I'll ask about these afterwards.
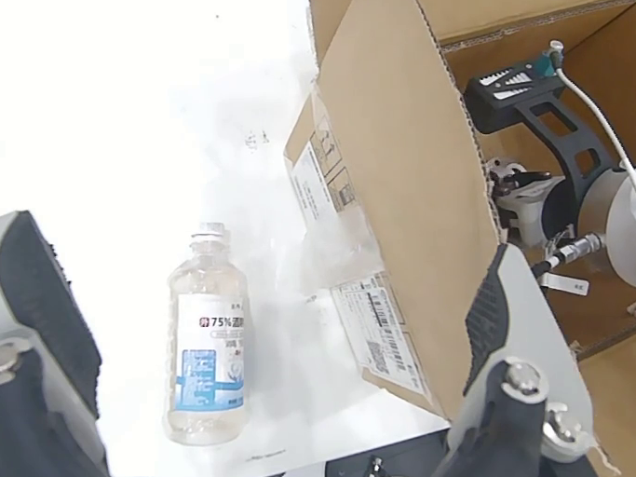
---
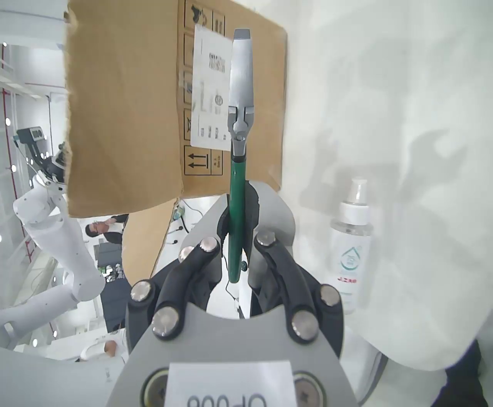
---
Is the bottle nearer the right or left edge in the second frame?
right
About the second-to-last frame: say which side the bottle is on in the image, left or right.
left
